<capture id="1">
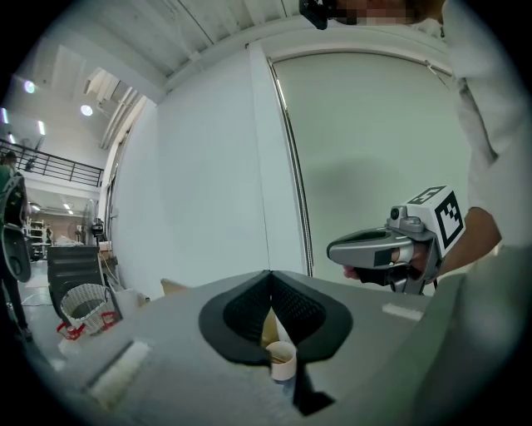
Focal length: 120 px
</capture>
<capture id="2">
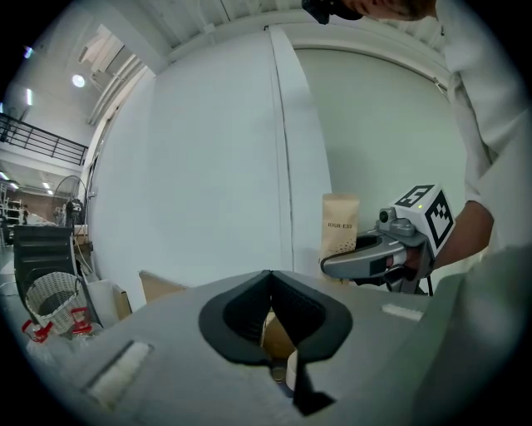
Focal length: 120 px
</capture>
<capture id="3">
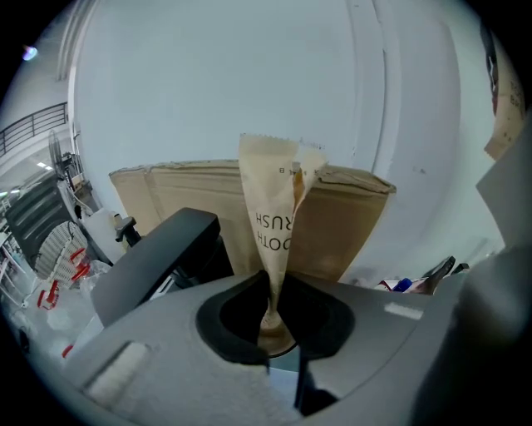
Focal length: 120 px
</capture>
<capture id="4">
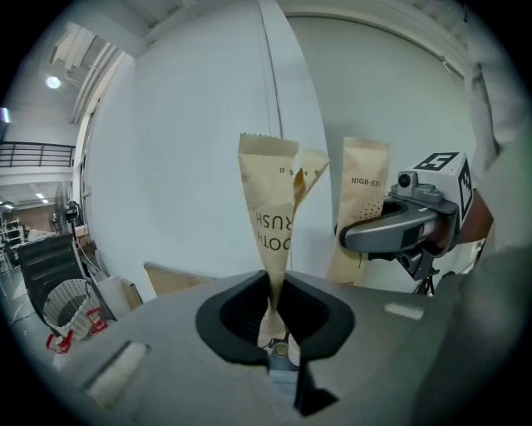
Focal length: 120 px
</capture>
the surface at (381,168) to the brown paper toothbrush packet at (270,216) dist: 4 inches
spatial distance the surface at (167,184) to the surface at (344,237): 19 inches
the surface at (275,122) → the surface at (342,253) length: 12 inches
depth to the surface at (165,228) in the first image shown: 22 inches
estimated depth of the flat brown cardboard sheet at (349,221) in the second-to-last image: 4 inches
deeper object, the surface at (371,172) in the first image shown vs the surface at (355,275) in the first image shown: the surface at (371,172) in the first image shown
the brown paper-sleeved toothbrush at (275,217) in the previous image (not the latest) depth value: 3 inches
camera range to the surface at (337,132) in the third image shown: 4 inches
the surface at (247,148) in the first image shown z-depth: 17 inches
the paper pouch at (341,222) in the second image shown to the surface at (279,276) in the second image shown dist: 4 inches
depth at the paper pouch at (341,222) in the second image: 5 inches
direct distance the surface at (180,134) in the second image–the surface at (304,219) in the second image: 22 inches
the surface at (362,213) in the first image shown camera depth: 18 inches
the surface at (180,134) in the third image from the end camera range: 16 inches
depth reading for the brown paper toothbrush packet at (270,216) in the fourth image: 3 inches
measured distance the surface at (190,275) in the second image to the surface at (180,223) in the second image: 7 inches
